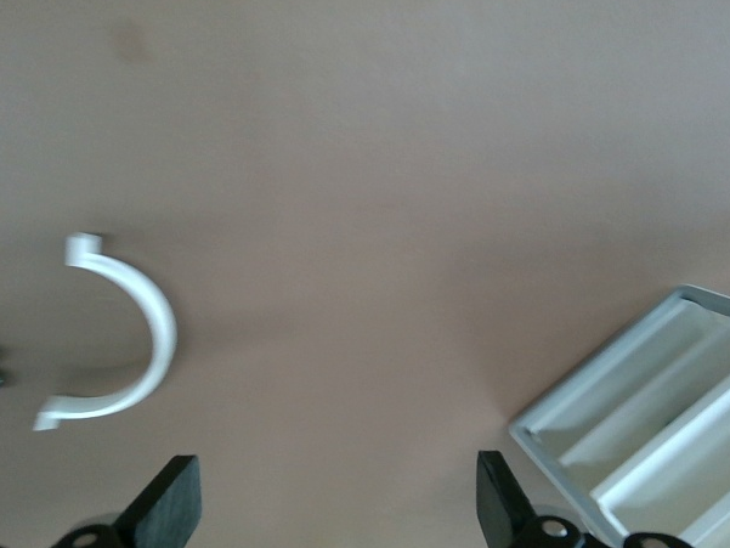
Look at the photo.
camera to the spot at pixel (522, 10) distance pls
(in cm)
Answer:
44.7 centimeters
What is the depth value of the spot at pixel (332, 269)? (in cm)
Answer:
48.1 centimeters
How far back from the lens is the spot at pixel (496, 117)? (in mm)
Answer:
471 millimeters
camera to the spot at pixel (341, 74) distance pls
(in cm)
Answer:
43.1 centimeters
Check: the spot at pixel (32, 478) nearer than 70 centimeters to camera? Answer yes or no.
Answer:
yes
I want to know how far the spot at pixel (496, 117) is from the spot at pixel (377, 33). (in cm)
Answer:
14.1 centimeters
